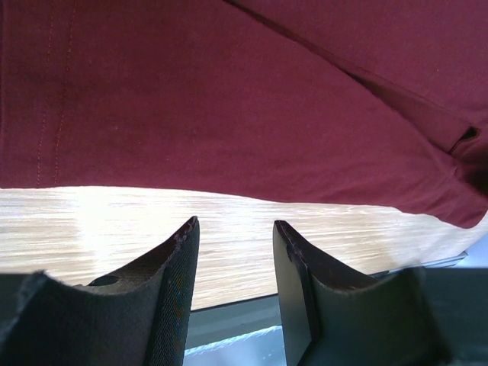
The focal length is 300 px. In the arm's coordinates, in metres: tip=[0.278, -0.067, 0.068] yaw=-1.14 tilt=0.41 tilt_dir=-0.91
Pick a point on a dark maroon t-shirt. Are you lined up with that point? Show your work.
Dark maroon t-shirt: pixel (329, 102)
Spot straight below the gripper: (204, 157)
Gap right in the picture ≈ 0.088 m
Gap up in the picture ≈ 0.018 m
Picture right, in the arm's axes = (cos(yaw), sin(yaw)) = (cos(-1.14), sin(-1.14)) = (0.418, -0.909)
Picture up, in the arm's axes = (-sin(yaw), cos(yaw)) = (0.909, 0.418)
Move = gap right × picture right + gap up × picture up = 0.088 × (0.418, -0.909) + 0.018 × (0.909, 0.418) = (0.053, -0.072) m
New position = tip + move = (0.278, -0.067) + (0.053, -0.072) = (0.331, -0.139) m
Distance to move = √(0.053² + (-0.072)²) = 0.089 m
Lined up (within 0.02 m)? 0.089 ≥ 0.02, so no
